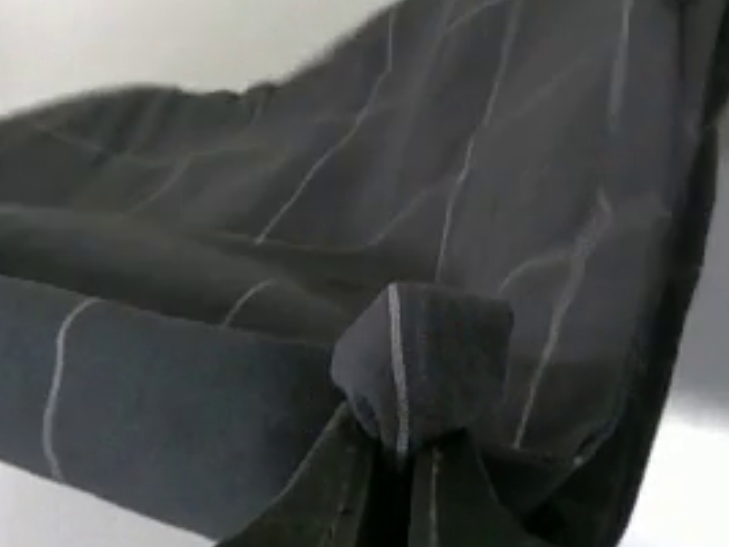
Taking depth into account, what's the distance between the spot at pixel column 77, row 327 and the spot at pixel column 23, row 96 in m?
The Euclidean distance from the spot at pixel column 77, row 327 to the spot at pixel column 23, row 96 measures 0.598 meters.
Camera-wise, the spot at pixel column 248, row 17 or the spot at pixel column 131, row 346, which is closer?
In the depth comparison of the spot at pixel column 248, row 17 and the spot at pixel column 131, row 346, the closer one is the spot at pixel column 131, row 346.
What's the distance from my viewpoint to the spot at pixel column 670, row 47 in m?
Along the camera's viewing axis, the spot at pixel column 670, row 47 is 0.252 meters out.
